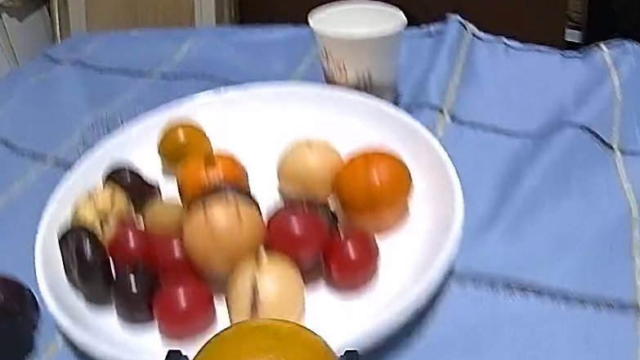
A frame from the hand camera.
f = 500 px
The paper cup @ [359, 36] vs the red tomato @ [350, 254]: which is smaller in real life?
the red tomato
In comparison to the white plate @ [254, 121], how is the red tomato @ [350, 254] placed relative to the camera: farther or closer?
closer
The white plate @ [254, 121] doesn't move. Which way, right or left, does the paper cup @ [359, 36] need to travel in the image to reach it?
left
For reaching the paper cup @ [359, 36], does the white plate @ [254, 121] go up or down in the picture?
up
